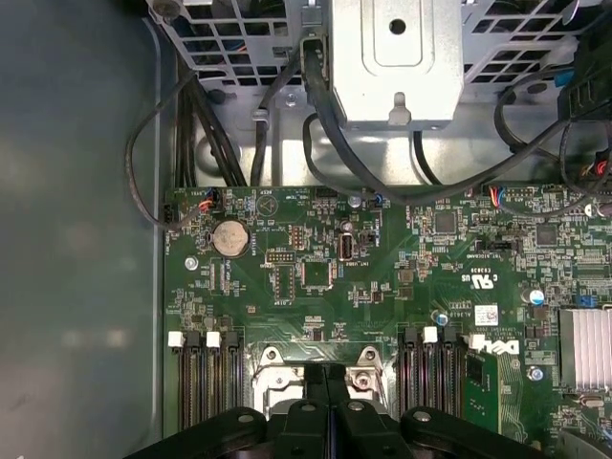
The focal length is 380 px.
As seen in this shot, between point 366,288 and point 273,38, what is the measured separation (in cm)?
13.8

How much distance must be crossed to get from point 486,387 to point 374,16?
0.176m

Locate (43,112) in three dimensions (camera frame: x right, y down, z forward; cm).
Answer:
(-8.6, -4.0, 12.4)

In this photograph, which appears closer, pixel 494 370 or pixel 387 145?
pixel 494 370

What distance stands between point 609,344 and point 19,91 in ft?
0.935

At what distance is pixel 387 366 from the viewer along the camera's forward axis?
8.40 inches

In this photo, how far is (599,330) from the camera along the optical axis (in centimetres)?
20.4

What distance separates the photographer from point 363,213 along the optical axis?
0.219 m

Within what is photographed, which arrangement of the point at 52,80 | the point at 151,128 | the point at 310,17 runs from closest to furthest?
the point at 52,80
the point at 310,17
the point at 151,128

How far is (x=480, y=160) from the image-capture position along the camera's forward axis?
0.761 ft

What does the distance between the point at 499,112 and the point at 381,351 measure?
148 millimetres

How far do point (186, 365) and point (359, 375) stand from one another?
0.316 ft

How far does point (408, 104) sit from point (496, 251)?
0.119 metres

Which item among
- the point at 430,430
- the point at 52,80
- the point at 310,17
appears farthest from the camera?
the point at 310,17

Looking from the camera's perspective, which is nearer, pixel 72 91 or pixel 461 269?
pixel 72 91

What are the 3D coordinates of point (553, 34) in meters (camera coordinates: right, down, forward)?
(0.117, -0.094, 0.176)

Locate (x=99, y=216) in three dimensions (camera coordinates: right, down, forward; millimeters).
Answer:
(-86, -7, 159)

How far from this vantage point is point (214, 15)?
6.33 inches

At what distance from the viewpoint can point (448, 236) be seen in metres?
0.217

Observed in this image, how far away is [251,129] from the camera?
9.44 inches

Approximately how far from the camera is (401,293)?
0.707 feet

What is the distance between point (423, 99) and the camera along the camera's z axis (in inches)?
5.45

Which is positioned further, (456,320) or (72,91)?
(456,320)
